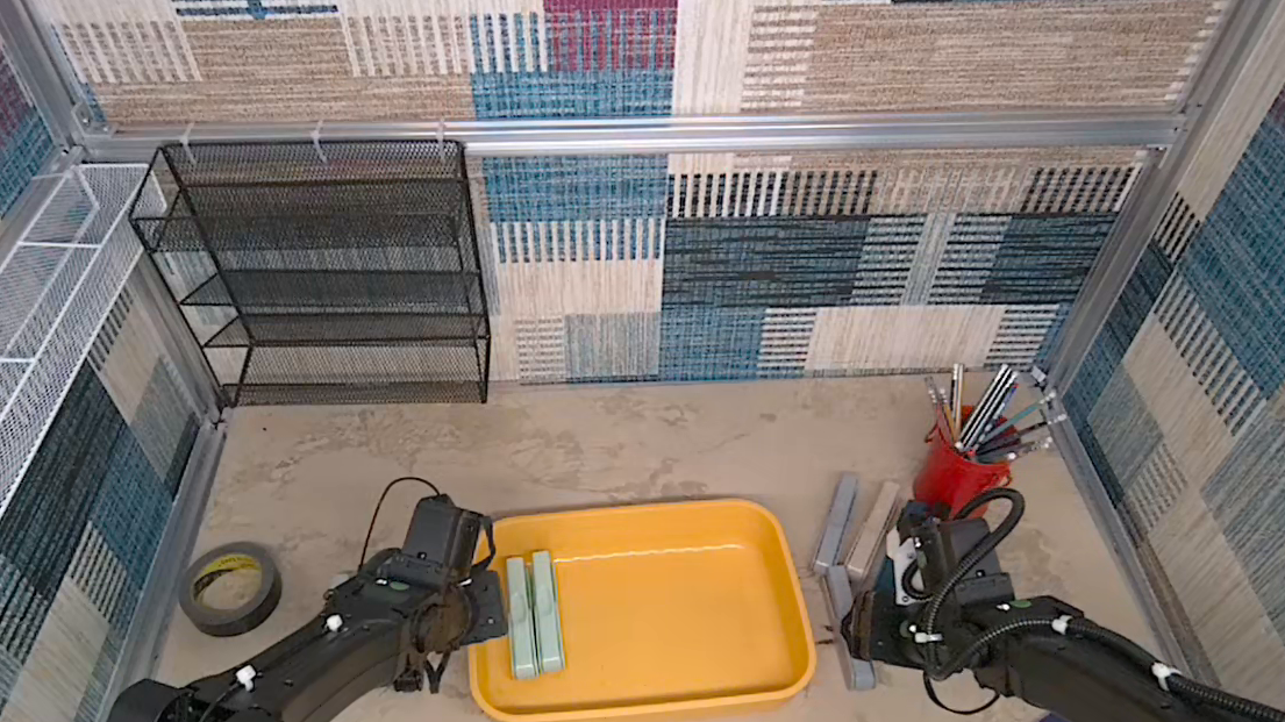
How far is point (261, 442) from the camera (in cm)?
119.3
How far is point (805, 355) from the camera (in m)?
1.250
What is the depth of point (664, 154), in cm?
100.5
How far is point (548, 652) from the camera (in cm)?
93.9
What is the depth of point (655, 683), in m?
0.952
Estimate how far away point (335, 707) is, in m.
0.580
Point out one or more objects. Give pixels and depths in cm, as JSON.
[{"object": "black yellow tape roll", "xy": [228, 592], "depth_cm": 103.1}, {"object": "black wire mesh shelf", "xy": [299, 271], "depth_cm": 111.0}]
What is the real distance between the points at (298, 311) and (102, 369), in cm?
24.8
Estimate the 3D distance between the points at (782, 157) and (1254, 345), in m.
0.522
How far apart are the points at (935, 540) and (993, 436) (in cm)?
35.3
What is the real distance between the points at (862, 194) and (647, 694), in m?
0.638
